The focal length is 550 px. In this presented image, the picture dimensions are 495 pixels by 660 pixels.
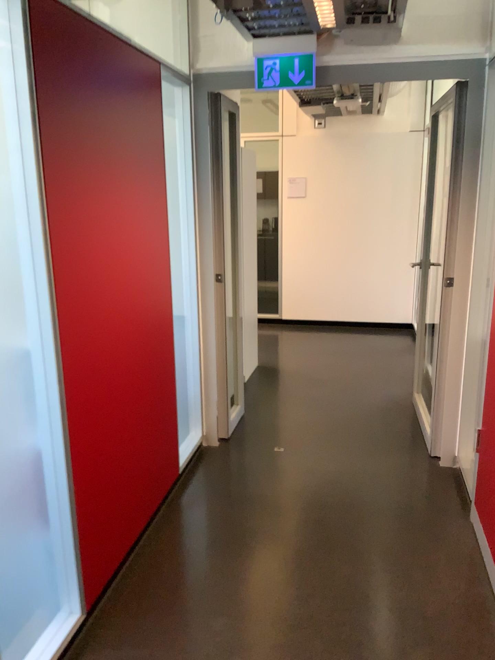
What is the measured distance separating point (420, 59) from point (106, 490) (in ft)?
8.11

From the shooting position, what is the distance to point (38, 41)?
160 centimetres

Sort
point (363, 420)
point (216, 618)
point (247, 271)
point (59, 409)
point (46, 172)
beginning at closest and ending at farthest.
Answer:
point (46, 172) → point (59, 409) → point (216, 618) → point (363, 420) → point (247, 271)

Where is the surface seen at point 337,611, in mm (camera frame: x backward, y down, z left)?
(-2117, 1106, -350)

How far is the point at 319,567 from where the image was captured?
2361mm

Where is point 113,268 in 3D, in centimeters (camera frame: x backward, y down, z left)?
(-218, -22, 52)

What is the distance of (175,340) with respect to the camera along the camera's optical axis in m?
3.34

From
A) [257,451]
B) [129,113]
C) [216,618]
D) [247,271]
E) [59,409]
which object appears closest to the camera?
[59,409]

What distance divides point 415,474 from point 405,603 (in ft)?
3.48

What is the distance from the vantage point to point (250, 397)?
433cm

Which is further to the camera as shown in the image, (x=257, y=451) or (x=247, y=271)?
(x=247, y=271)

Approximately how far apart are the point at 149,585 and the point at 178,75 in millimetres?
2538

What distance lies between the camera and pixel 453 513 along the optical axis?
2738mm

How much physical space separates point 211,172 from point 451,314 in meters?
1.57

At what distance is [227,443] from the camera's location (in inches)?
140

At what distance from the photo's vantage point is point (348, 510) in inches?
109

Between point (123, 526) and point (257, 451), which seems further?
point (257, 451)

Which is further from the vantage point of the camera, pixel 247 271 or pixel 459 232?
pixel 247 271

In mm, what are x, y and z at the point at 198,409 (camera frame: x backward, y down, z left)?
(-3461, 547, 301)

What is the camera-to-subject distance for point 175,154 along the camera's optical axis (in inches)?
120

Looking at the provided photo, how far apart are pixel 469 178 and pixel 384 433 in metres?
1.71

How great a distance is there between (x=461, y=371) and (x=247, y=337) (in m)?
2.03

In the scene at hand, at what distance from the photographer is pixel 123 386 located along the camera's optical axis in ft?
7.57
